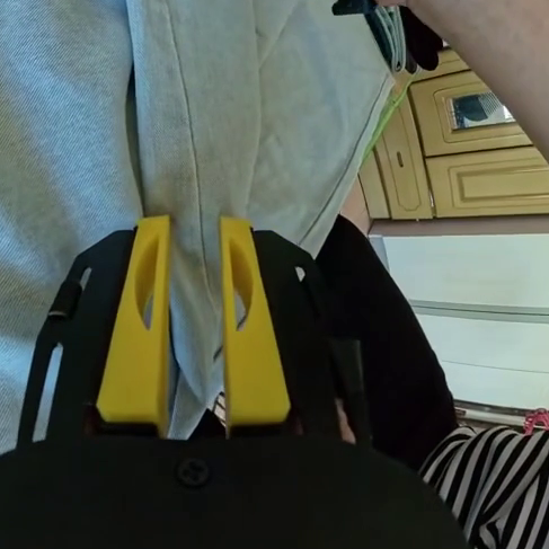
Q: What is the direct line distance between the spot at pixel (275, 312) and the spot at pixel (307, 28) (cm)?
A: 32.7 centimetres or so.
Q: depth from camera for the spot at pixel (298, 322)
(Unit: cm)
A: The spot at pixel (298, 322) sits about 8.8 centimetres away.
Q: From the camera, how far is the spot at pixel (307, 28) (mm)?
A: 276 millimetres, roughly.
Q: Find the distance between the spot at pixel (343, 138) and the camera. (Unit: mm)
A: About 344 millimetres from the camera.
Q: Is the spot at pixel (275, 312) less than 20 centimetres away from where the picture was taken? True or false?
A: True.
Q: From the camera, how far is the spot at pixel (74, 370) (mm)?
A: Close to 64 millimetres.
